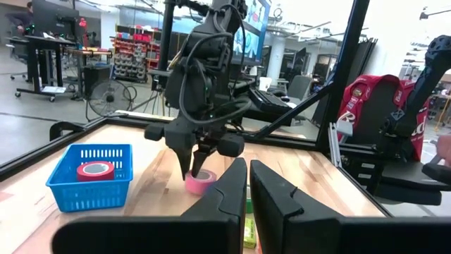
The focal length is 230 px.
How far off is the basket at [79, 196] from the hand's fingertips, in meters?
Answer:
roughly 0.358 meters
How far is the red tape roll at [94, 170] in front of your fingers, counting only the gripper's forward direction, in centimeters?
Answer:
28.8 centimeters forward.
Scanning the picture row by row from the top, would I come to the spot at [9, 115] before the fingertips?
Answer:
Yes.
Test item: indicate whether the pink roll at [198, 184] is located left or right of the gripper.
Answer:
Hmm, left.
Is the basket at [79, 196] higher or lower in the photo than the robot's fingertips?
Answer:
The basket at [79, 196] is lower in the photo.
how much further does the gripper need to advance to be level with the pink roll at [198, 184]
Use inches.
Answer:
That'd be 11.7 inches.
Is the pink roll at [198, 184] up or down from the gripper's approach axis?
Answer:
It's down.
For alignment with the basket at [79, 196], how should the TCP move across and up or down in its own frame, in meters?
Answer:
It's 0.245 meters left and 0.165 meters down in the gripper's frame.
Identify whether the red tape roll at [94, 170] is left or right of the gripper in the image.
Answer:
Hmm, left.
